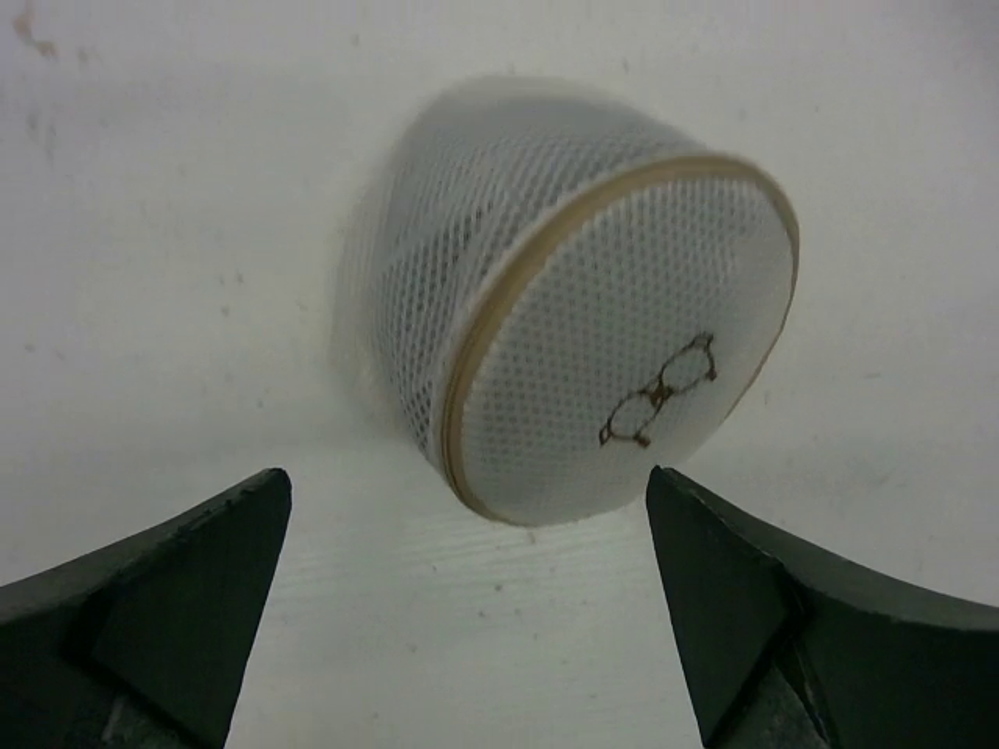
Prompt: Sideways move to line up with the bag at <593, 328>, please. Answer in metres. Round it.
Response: right 0.04

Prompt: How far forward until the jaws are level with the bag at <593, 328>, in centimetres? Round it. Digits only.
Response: 6

